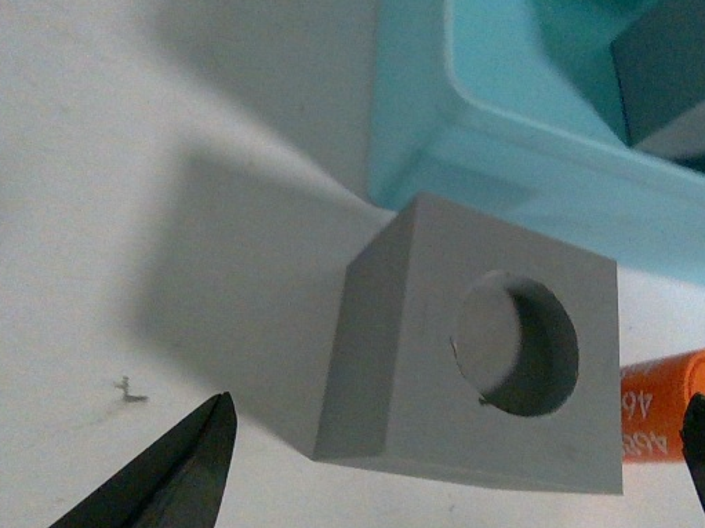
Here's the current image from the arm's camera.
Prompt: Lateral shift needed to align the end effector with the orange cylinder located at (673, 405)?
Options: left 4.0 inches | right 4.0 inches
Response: right 4.0 inches

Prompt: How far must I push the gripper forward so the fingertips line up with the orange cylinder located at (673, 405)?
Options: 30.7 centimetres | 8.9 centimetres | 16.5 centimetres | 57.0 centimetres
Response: 8.9 centimetres

